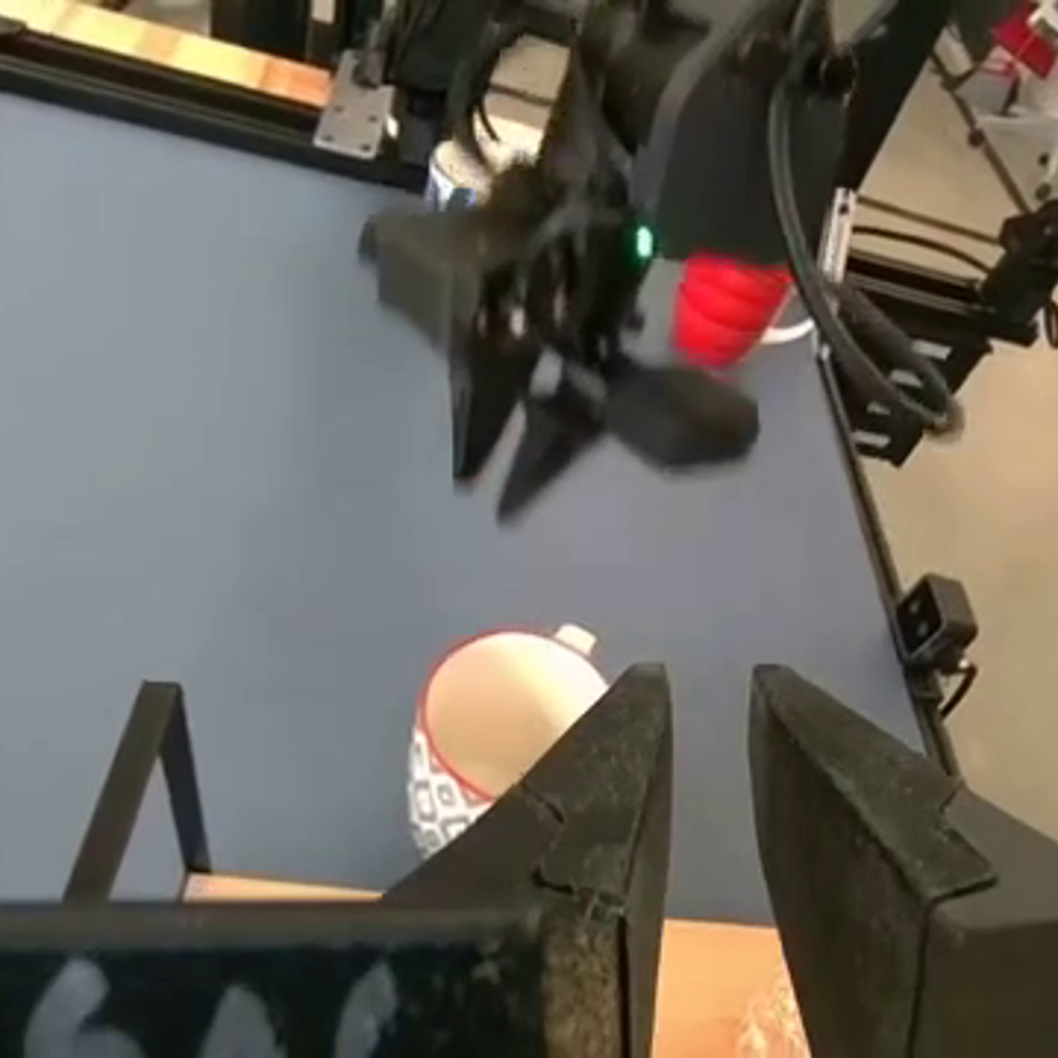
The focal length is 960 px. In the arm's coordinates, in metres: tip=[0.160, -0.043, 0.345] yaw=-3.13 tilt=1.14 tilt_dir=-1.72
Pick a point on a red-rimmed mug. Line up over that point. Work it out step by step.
Red-rimmed mug: at (515, 680)
Going straight down, the gripper lands: below the picture
Error right in the picture ≈ 0.028 m
Error up in the picture ≈ 0.178 m
Picture right, in the arm's axes = (cos(yaw), sin(yaw)) = (cos(-3.13), sin(-3.13)) = (-1.000, -0.012)
Picture up, in the arm's axes = (-sin(yaw), cos(yaw)) = (0.012, -1.000)
Move = error right × picture right + error up × picture up = 0.028 × (-1.000, -0.012) + 0.178 × (0.012, -1.000) = (-0.026, -0.178) m
Goal = tip + move = (0.160, -0.043) + (-0.026, -0.178) = (0.134, -0.221) m
Distance to move = √((-0.026)² + (-0.178)²) = 0.180 m
Lined up before moving (within 0.02 m)? 0.180 ≥ 0.02, so no
